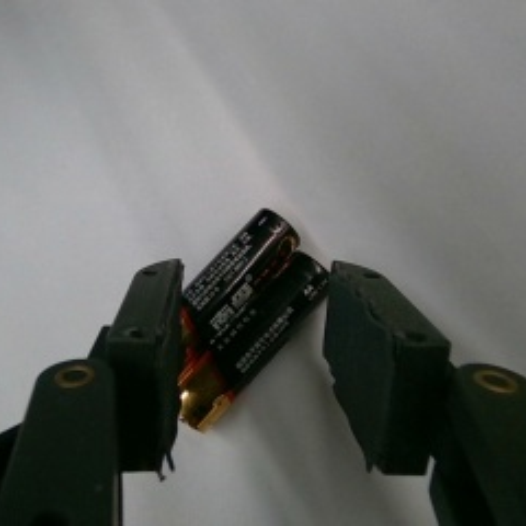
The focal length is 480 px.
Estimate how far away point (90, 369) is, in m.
0.069
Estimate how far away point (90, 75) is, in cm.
16.5
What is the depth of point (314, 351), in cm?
12.0
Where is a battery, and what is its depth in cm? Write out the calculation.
Location: (220, 371)
Edges: (233, 326), (269, 358)
Apparent size = √((269 − 233)² + (358 − 326)²) = 48 px
Real size ≈ 1.1 cm
Distance from the camera = focal length × real size / apparent size = 480 × 1.1 / 48 = 11.0 cm
